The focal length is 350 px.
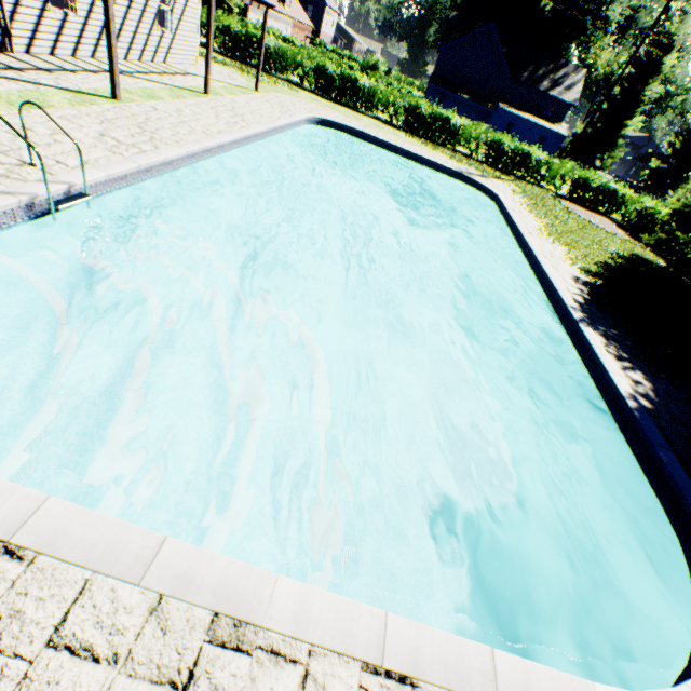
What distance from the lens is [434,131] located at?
23.6m

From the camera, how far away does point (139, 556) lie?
2.29m

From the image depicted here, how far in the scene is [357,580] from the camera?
443 cm

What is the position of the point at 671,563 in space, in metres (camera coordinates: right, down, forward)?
(4.13, 2.76, 4.39)

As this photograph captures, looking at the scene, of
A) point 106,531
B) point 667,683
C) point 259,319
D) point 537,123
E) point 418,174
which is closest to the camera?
point 106,531

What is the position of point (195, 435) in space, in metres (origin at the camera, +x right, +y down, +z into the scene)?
(-1.92, 1.16, 4.43)

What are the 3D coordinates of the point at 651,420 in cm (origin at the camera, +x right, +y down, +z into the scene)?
(510, 125, 575)

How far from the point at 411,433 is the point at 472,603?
2.75 metres

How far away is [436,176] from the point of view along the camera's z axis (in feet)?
60.3

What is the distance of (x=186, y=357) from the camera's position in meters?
5.29

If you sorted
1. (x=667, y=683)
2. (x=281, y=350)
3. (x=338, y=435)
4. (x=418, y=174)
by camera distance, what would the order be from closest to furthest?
(x=667, y=683), (x=338, y=435), (x=281, y=350), (x=418, y=174)

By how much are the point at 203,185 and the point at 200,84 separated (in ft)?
25.6

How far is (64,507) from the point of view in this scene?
7.73ft

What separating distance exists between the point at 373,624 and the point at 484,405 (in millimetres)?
6605

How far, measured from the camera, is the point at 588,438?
6418 millimetres

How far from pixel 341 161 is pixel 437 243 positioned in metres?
6.93

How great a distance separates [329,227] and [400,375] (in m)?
8.54

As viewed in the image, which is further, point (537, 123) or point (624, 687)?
point (537, 123)

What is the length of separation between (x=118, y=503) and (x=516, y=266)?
1263cm

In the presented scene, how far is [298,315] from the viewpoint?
856 cm

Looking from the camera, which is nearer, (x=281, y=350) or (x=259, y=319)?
(x=281, y=350)

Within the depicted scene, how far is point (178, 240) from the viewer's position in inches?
360

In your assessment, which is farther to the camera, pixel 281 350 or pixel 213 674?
pixel 281 350
